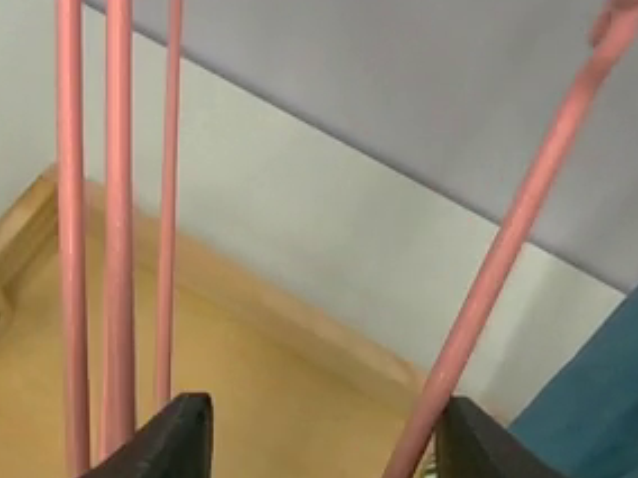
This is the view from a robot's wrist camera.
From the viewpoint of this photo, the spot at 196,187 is 66.3 cm away.
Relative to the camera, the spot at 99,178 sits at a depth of 65.0 cm.
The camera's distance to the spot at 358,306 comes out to 63.4 cm.
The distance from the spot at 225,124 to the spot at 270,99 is 4.4 cm.
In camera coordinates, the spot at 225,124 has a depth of 69.5 cm.
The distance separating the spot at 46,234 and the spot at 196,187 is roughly 11.8 cm.
